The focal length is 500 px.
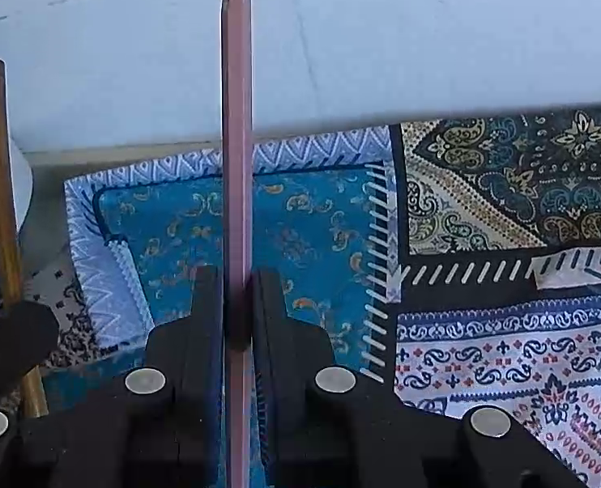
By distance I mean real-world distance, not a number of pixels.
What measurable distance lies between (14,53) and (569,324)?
402mm

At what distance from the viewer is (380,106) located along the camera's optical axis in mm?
298

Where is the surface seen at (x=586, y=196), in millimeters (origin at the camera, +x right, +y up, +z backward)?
(197, 24, -302)

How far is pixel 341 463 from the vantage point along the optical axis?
0.243ft

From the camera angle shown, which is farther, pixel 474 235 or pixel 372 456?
pixel 474 235

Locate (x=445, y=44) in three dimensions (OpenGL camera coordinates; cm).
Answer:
(8.4, 10.8, -25.6)

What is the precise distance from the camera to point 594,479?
0.207m

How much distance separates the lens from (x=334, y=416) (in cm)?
7.9

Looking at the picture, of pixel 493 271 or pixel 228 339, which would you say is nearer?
pixel 228 339

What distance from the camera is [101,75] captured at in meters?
0.300

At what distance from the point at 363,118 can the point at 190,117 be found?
11.5 cm

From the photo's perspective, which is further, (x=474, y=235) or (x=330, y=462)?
(x=474, y=235)

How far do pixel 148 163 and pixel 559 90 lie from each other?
0.907ft

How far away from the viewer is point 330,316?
298mm

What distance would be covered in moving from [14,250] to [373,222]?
23.8 centimetres

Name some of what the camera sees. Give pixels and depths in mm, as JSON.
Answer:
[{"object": "pinkish chopstick", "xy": [237, 126], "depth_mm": 116}]

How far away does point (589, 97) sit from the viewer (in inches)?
10.55

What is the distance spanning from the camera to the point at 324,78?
28.6cm
